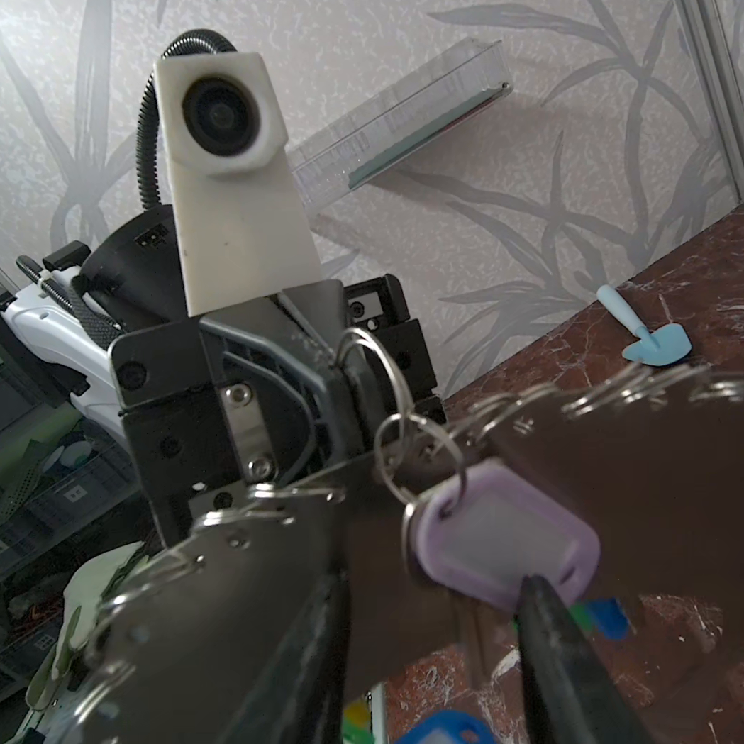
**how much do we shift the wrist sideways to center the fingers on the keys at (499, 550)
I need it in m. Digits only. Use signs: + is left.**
-0.014

